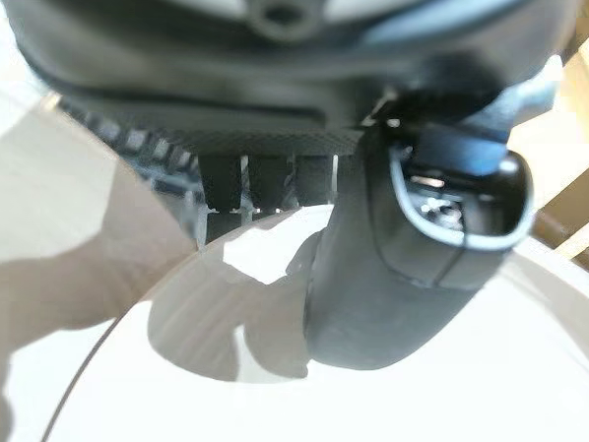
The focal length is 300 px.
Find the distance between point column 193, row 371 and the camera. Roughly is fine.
It's about 9 centimetres away.
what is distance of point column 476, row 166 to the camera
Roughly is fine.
Point column 476, row 166 sits about 5 centimetres away.
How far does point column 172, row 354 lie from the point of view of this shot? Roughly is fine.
9 centimetres or so.
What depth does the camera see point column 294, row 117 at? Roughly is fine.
Approximately 6 centimetres.
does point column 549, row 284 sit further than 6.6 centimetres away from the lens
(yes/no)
Yes
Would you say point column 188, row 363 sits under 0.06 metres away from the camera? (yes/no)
No
